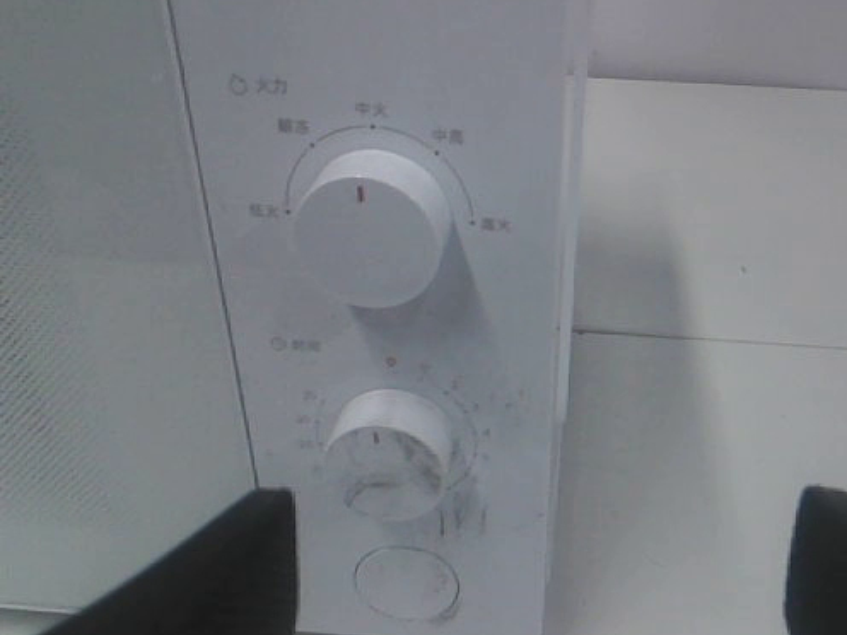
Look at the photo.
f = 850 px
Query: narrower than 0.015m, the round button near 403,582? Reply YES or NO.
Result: NO
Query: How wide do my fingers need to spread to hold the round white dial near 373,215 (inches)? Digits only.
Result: 1.4
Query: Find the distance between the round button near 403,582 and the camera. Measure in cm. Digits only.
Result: 29.2
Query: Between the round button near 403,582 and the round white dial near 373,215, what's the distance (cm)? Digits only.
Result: 14.3
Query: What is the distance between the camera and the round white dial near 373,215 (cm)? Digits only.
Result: 20.5
